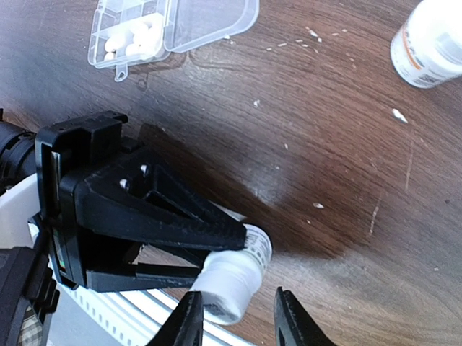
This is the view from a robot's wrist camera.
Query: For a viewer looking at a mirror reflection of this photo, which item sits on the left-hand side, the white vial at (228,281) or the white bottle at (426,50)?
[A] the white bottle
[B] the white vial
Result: A
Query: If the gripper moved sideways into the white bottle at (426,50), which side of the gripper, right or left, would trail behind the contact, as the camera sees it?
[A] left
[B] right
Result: A
